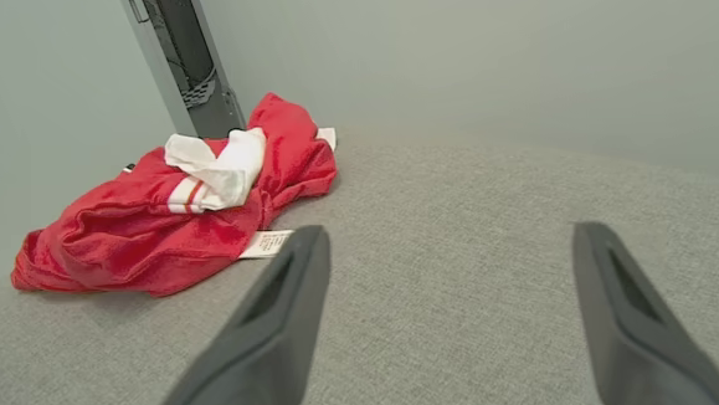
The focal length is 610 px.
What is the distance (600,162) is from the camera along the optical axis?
431mm

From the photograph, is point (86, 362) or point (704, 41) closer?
point (86, 362)

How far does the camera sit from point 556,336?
279 millimetres

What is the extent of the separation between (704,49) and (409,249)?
1.496 feet

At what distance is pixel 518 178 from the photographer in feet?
1.385

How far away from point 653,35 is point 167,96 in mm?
713

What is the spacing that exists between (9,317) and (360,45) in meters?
0.646

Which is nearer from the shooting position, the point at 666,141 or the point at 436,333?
the point at 436,333

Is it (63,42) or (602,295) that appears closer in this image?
(602,295)

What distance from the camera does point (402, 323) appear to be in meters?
0.314

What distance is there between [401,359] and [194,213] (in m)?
0.188

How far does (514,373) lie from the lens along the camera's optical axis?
267mm

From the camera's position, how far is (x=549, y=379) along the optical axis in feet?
0.848

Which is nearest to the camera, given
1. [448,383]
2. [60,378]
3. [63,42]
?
[448,383]

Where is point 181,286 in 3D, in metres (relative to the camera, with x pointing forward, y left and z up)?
(0.393, 0.109, -0.052)

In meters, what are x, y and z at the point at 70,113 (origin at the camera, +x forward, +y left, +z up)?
(0.898, 0.401, 0.124)

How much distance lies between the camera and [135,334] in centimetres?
37.1

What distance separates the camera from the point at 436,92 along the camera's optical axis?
89.3cm

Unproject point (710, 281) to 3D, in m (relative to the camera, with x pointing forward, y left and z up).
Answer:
(0.286, -0.173, -0.039)

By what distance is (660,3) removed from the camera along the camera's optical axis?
620 mm

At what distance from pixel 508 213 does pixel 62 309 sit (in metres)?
0.296

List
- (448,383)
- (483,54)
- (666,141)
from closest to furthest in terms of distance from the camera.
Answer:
1. (448,383)
2. (666,141)
3. (483,54)

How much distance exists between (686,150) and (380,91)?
46.3 cm
